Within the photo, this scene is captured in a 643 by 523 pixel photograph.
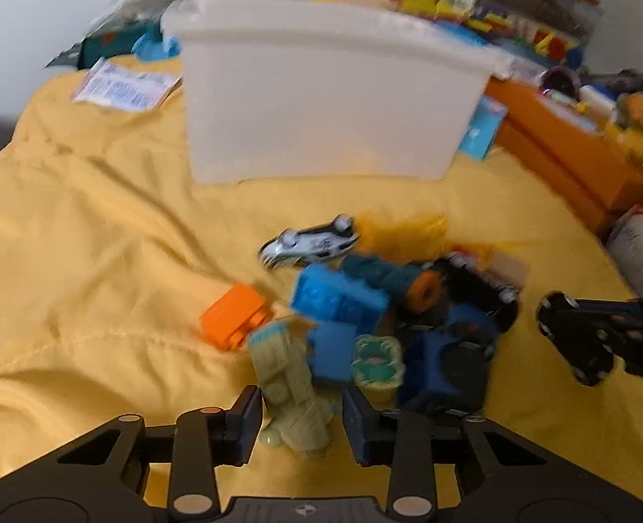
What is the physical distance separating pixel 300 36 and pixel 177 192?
0.14m

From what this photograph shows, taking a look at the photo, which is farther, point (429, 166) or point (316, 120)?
point (429, 166)

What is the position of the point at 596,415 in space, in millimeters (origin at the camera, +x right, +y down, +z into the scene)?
(188, 95, 183)

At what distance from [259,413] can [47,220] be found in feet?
0.73

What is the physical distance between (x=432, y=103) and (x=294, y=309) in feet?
0.67

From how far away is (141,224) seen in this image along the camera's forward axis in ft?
0.75

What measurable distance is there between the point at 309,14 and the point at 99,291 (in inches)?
13.32

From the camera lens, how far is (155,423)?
146mm

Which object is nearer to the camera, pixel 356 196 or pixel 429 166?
pixel 356 196

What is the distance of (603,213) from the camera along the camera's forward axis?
1.074ft

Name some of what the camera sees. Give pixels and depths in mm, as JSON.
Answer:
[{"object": "silver toy car", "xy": [312, 246], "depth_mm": 221}, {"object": "orange brick", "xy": [232, 318], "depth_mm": 182}, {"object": "dark blue truck", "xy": [451, 346], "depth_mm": 175}, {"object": "pale green block toy", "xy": [290, 395], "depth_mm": 139}, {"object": "flat packet", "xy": [126, 87], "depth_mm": 366}, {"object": "white plastic bin", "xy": [327, 107], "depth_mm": 259}]

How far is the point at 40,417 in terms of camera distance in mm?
124

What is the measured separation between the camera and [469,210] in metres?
0.32

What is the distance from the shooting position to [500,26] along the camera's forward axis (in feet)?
1.60

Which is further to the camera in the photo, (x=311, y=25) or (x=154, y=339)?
(x=311, y=25)

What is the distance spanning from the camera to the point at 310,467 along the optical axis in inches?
5.74

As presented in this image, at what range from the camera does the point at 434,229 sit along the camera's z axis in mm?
237

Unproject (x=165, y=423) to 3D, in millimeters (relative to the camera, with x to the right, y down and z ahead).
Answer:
(-71, 73, 147)
